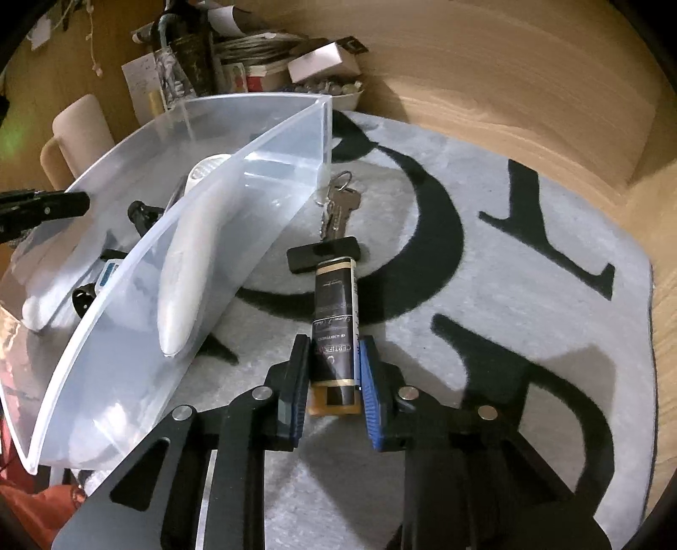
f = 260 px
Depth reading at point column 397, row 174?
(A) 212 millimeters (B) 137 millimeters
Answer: A
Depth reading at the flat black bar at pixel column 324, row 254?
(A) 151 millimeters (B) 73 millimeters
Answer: A
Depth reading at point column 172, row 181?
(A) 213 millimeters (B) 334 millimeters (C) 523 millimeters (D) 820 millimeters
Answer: A
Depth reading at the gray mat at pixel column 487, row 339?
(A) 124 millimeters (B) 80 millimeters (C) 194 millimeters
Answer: A
